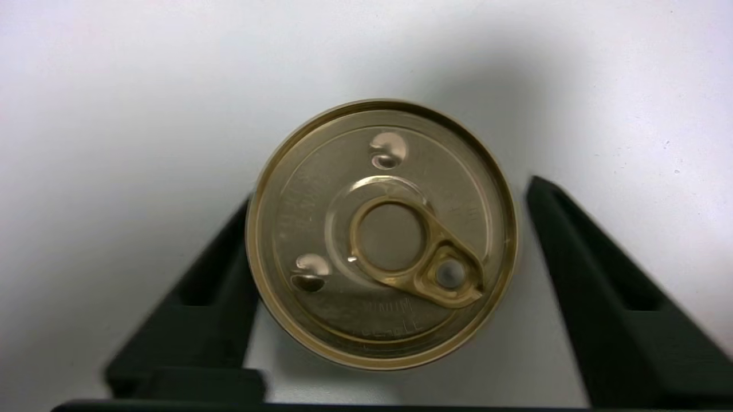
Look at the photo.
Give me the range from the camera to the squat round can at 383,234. about 95 millimetres
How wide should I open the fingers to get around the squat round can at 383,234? about 68 millimetres
